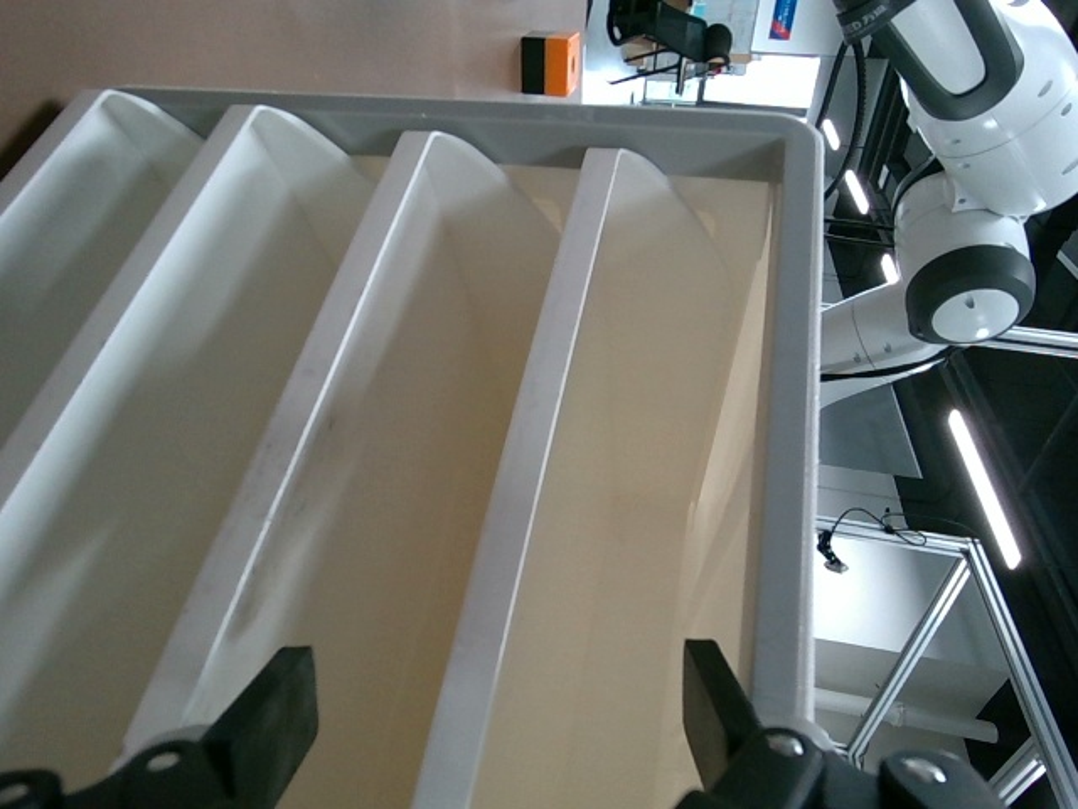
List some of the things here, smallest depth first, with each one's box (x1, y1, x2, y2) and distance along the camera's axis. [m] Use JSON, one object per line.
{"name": "white plastic divided bin", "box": [0, 91, 822, 807], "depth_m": 0.173}
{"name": "orange and black box", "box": [520, 32, 581, 96], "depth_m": 0.862}

